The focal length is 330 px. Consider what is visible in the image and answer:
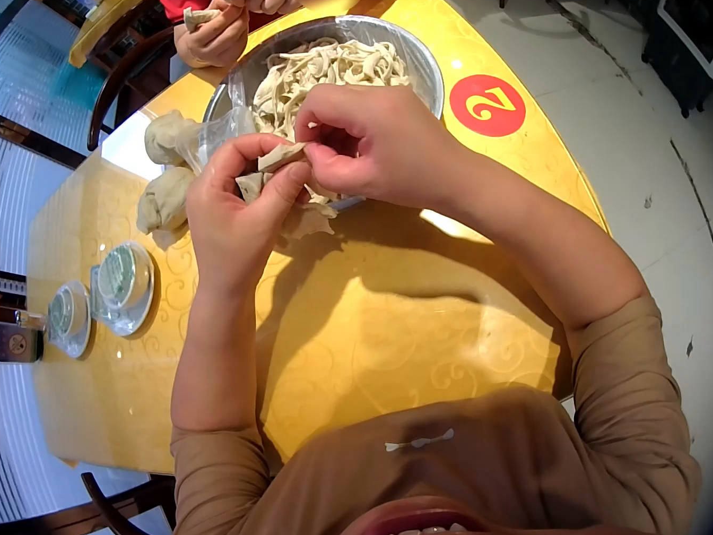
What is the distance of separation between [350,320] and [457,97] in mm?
301

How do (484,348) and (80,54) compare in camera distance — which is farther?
(80,54)

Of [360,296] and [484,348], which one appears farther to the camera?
[360,296]

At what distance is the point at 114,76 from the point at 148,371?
32.65 inches

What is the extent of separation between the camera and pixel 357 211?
35.7 centimetres

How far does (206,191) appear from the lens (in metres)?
0.185

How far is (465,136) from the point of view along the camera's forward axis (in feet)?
1.149

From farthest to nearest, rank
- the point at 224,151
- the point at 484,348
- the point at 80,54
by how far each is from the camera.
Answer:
the point at 80,54
the point at 484,348
the point at 224,151

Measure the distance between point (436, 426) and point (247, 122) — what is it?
14.74 inches

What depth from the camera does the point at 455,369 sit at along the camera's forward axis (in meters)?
0.311

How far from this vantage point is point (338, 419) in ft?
1.062

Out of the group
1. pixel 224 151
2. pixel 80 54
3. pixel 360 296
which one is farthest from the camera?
pixel 80 54

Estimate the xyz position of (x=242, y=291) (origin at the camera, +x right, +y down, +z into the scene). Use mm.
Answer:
(-81, 18, 222)

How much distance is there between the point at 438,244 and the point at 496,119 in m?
0.175

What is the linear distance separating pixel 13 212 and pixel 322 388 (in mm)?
1479

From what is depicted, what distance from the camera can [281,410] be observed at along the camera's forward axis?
34.2cm

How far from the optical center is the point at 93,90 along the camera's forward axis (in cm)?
130.5

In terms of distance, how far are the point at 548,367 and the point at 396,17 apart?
511 mm

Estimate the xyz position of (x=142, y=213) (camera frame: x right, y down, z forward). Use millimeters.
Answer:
(-291, -76, 373)

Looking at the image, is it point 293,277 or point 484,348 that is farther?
point 293,277

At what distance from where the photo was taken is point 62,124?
1.061 meters

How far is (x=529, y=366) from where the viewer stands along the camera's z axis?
291 mm

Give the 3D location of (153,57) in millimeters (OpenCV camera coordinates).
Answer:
(-895, -984, 1048)
